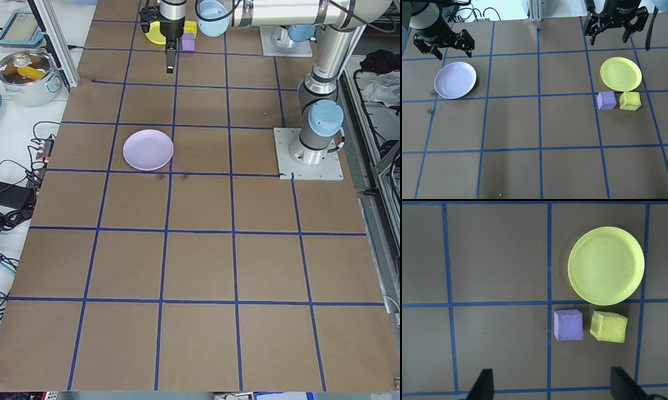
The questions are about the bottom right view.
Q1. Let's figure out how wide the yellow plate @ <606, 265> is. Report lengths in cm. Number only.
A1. 18.4

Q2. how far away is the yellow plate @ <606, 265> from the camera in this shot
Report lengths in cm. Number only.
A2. 46.8

